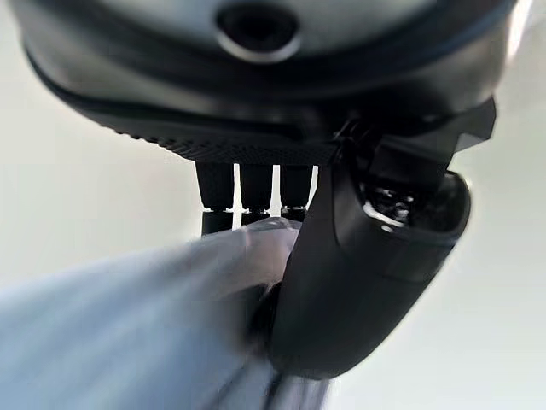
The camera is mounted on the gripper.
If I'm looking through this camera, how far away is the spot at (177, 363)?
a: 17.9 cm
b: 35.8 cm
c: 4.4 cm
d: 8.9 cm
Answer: d
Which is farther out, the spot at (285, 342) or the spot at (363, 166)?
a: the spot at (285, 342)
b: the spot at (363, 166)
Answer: a
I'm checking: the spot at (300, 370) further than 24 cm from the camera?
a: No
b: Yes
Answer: a
